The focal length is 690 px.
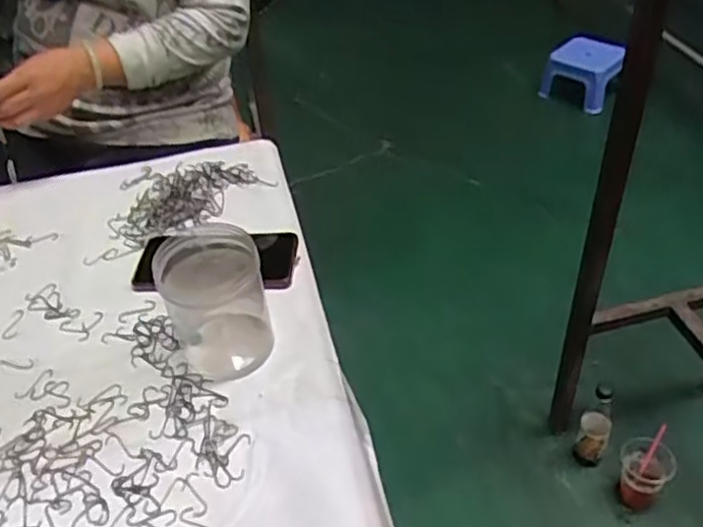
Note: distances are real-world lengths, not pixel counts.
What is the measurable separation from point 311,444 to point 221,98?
648mm

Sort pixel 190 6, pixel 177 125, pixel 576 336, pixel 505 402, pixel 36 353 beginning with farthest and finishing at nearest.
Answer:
pixel 505 402
pixel 576 336
pixel 177 125
pixel 190 6
pixel 36 353

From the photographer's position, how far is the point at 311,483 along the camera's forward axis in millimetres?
552

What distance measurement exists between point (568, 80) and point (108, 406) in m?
2.49

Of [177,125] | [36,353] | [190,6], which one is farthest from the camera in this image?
[177,125]

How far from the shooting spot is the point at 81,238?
0.80 metres

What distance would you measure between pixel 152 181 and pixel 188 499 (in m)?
0.45

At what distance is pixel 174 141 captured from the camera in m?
1.04

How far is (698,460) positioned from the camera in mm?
1485

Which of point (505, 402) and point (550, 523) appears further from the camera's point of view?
point (505, 402)

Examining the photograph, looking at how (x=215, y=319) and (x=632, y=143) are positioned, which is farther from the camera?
(x=632, y=143)

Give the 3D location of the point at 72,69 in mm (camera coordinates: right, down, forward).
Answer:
(-342, -238, 851)

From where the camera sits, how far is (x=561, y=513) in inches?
53.79

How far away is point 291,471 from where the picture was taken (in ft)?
1.84

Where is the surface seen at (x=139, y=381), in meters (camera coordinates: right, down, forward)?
(-0.195, 0.109, 0.637)

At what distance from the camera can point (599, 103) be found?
2.71m

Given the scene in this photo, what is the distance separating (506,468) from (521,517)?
0.10m

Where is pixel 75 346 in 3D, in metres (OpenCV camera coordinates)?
(-0.269, 0.081, 0.675)

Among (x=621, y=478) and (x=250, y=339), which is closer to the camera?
(x=250, y=339)

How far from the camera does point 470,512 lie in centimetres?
134.7

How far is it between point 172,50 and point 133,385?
1.554ft

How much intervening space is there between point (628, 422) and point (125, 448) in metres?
1.22

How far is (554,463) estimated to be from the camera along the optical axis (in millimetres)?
1428
